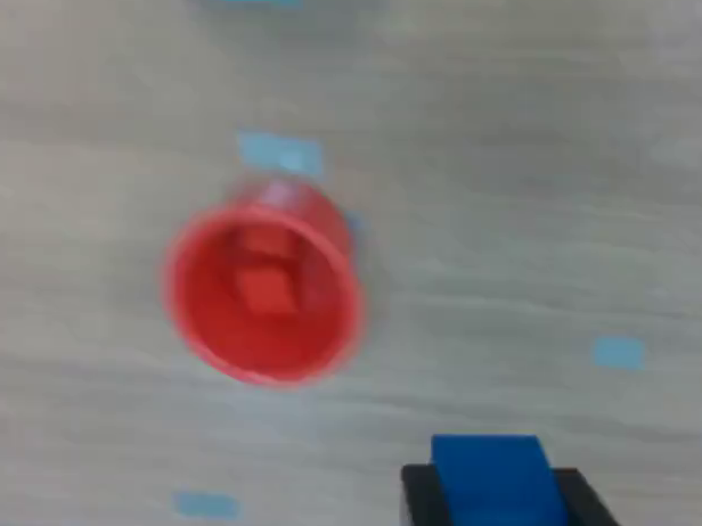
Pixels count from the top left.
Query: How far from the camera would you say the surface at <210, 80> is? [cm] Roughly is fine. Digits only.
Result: 36
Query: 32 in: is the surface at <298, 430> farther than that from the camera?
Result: No
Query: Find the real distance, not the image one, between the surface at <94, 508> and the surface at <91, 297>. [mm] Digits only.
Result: 171
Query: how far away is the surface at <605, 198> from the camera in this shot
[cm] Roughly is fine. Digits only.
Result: 37
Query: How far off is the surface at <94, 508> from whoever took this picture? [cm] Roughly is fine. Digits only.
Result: 50
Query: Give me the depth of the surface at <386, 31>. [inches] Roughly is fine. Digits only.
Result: 14
